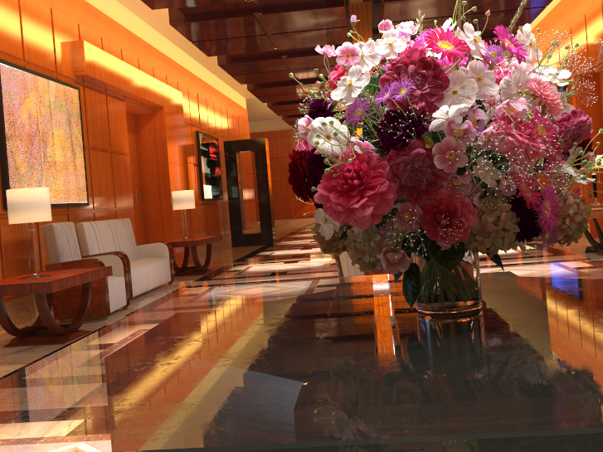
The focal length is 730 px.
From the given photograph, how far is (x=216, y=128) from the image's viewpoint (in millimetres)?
17375

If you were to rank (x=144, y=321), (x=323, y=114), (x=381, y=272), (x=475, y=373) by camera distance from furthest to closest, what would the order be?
(x=381, y=272) > (x=144, y=321) > (x=323, y=114) > (x=475, y=373)

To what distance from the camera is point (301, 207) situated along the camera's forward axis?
94.2ft

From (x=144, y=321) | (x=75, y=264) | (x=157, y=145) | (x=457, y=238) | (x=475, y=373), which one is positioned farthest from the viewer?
(x=157, y=145)

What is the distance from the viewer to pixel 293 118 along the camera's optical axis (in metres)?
20.6

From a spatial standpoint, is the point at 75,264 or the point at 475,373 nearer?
the point at 475,373

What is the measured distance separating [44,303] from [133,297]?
303cm

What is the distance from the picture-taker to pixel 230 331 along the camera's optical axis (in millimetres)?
1545

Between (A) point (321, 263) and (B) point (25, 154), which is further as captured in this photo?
(A) point (321, 263)

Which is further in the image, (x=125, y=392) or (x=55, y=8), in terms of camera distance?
(x=55, y=8)

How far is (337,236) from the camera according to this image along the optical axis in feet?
5.45

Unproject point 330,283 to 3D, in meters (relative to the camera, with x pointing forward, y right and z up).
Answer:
(2.25, 0.09, -0.17)

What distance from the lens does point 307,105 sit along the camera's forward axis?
59.2 ft

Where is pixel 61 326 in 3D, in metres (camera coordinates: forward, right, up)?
(6.15, -1.99, -0.83)

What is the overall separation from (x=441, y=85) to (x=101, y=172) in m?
8.82

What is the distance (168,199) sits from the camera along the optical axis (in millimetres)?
12416

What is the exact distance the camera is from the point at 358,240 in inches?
56.3

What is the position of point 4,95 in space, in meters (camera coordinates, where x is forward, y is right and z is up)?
(7.08, -2.87, 1.26)

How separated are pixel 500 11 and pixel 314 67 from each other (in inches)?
156

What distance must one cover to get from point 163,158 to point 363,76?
11354mm

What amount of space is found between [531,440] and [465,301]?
29.9 inches

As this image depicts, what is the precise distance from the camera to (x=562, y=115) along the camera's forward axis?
1485mm

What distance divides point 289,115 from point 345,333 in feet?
63.5
